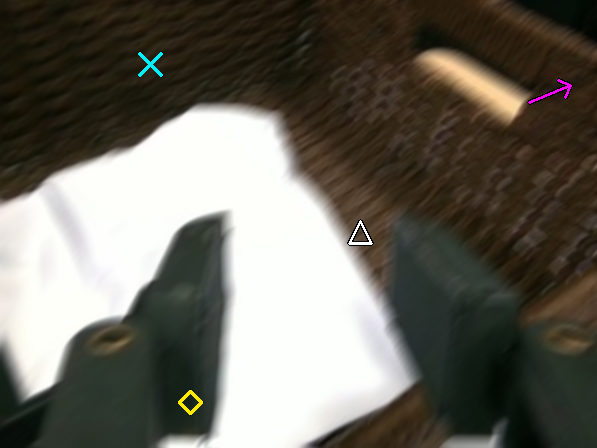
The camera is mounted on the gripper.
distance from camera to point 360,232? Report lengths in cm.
29.6
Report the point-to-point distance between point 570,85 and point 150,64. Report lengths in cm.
22.8
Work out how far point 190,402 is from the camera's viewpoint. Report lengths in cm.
7.2
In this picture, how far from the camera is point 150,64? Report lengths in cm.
30.7
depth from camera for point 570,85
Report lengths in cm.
23.3
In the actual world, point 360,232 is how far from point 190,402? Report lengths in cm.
23.1
